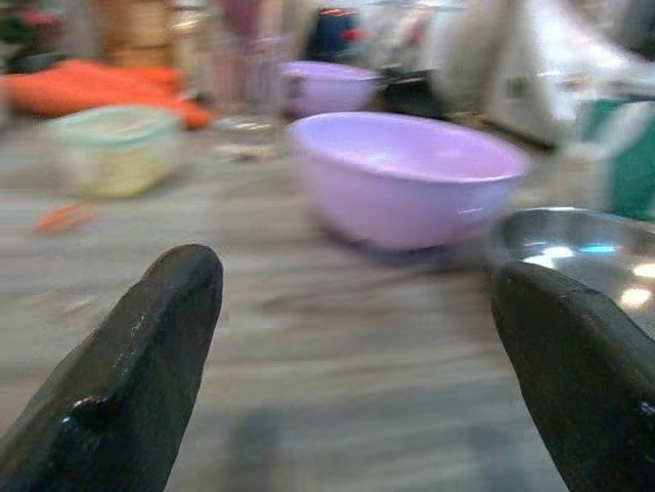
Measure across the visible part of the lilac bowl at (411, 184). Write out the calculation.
True span ≈ 11.7 cm
Endpoints: (301, 172), (509, 195)
Span in pixels = √((509 − 301)² + (195 − 172)²) = 209 px
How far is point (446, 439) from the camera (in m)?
0.143
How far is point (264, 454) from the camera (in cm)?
13.1
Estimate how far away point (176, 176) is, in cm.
32.5
